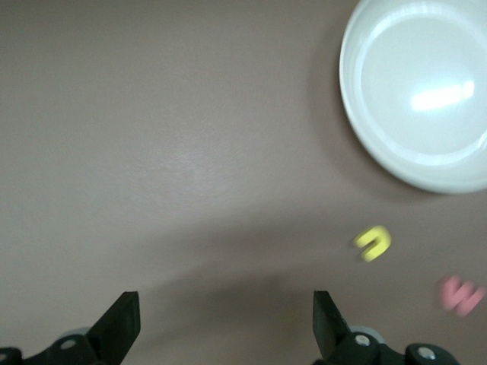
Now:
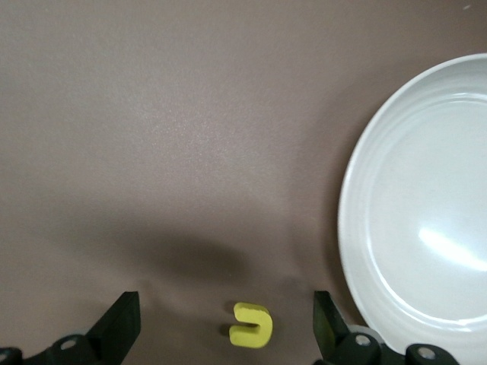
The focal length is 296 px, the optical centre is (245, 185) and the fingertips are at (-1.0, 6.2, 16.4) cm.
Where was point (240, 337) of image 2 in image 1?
[370, 254]
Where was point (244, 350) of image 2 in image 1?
[377, 259]
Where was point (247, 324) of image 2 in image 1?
[369, 243]
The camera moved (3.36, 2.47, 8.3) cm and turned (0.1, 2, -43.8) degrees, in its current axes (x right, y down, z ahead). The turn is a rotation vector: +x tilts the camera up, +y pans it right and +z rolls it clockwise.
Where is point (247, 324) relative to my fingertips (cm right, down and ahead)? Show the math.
Match in image 1: (369, 243)
Lens distortion: small
Without the rotation = (369, 243) rotated by (-0.1, -2, 43.8) degrees = (284, 308)
Shift in x = 284 - 247 = 37 px
Pixels from centre = 284 - 245 = 39 px
Depth = (focal length * move right - pixels from centre * move ahead) / shift = (296 * 3.36 - 39 * 8.3) / 37 = (994.56 - 323.7) / 37 = 670.86 / 37 = 18.1 cm
Right of the camera = (x - centre x) * depth / focal length = (247 - 245) * 18.1 / 296 = 0.1 cm
Down from the camera = (y - centre y) * depth / focal length = (324 - 185) * 18.1 / 296 = 8.5 cm
Offset = (right, down, depth) - fingertips = (0.1, 8.5, 18.1) - (-1.0, 6.2, 16.4) = (1.1, 2.3, 1.7) cm
Between the fingers? no
